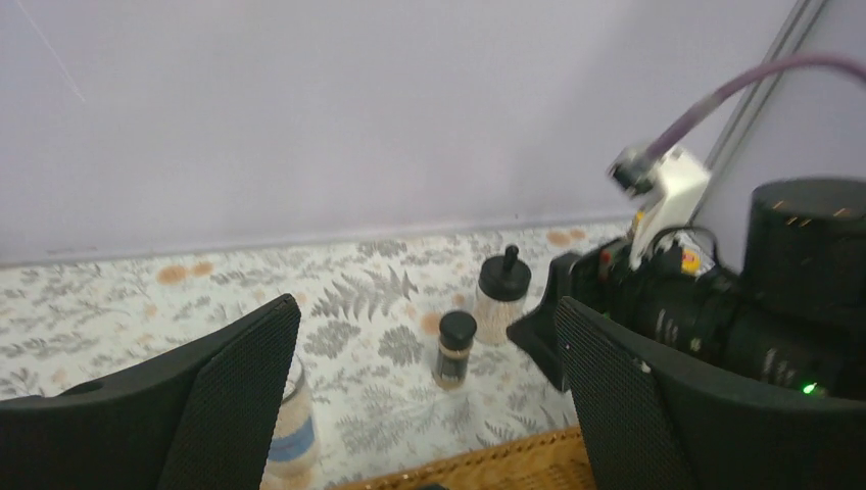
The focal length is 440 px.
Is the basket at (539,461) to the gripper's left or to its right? right
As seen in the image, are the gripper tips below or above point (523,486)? Above
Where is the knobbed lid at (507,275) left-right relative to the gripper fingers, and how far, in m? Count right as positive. 0.088
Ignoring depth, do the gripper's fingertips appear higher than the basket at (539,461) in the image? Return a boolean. True
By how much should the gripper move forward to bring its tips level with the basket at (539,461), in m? 0.039
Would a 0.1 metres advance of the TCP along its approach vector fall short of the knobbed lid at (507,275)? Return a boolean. True
